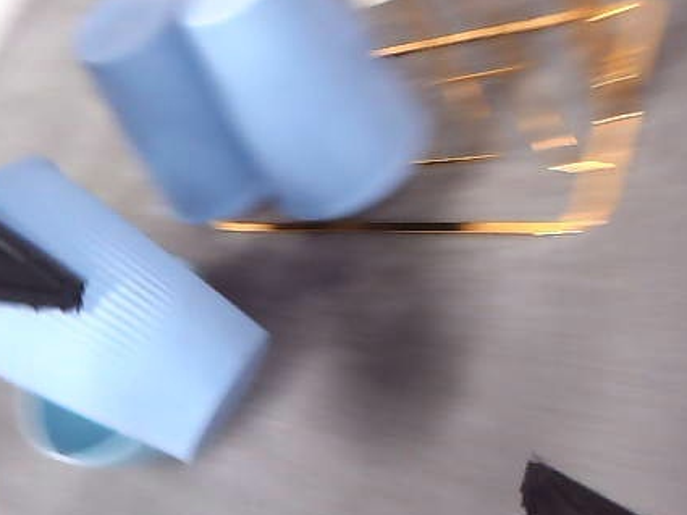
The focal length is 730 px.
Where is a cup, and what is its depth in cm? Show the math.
Pixel: (155, 357)
Edge pixels: (48, 399), (140, 233)
Apparent size = √((140 - 48)² + (399 - 233)²) = 190 px
Real size ≈ 6.5 cm
Depth = focal length · real size / apparent size = 730 · 6.5 / 190 = 25.0 cm
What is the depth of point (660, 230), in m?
0.294
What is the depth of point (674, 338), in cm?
27.3
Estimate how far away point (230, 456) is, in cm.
37.2
